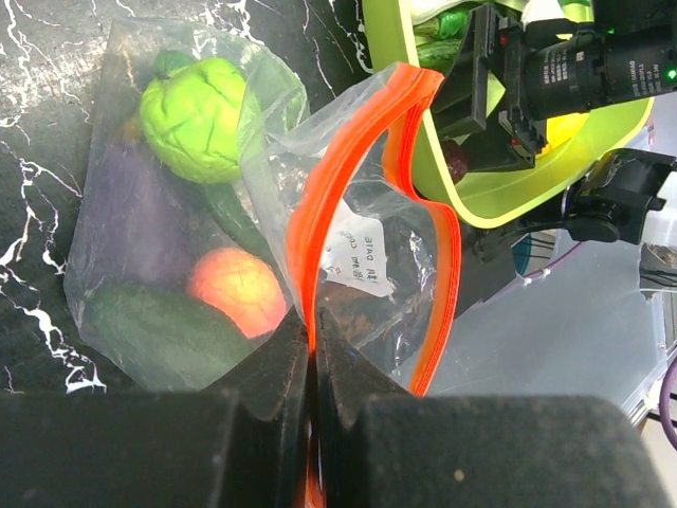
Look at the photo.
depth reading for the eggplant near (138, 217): 32.1 centimeters
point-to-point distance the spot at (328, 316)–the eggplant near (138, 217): 24.4 centimeters
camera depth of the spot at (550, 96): 36.3 centimeters
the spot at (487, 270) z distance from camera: 55.1 centimeters
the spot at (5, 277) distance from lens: 28.8 centimeters
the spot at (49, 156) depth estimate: 29.2 centimeters
